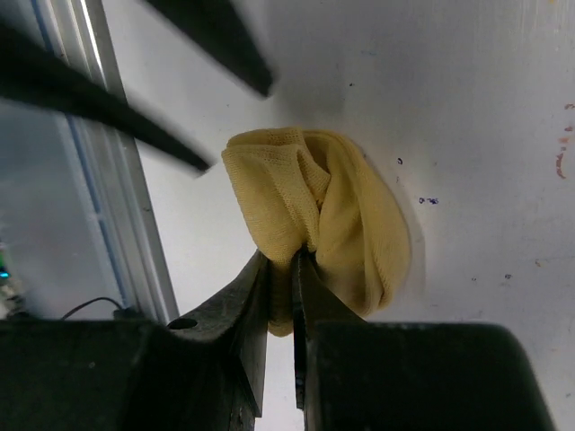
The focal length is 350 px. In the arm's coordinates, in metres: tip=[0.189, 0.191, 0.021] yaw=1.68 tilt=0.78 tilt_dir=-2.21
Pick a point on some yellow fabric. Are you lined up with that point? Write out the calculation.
Yellow fabric: pixel (306, 186)
Spot straight below the gripper: (300, 246)
Gap right in the picture ≈ 0.017 m
Gap up in the picture ≈ 0.036 m
Picture right, in the arm's axes = (cos(yaw), sin(yaw)) = (cos(1.68), sin(1.68)) = (-0.109, 0.994)
Picture up, in the arm's axes = (-sin(yaw), cos(yaw)) = (-0.994, -0.109)
Move = gap right × picture right + gap up × picture up = 0.017 × (-0.109, 0.994) + 0.036 × (-0.994, -0.109) = (-0.038, 0.013) m
Target = tip + move = (0.189, 0.191) + (-0.038, 0.013) = (0.151, 0.204) m
Length of the move = √((-0.038)² + 0.013²) = 0.040 m
Lined up (within 0.02 m)? 0.040 ≥ 0.02, so no
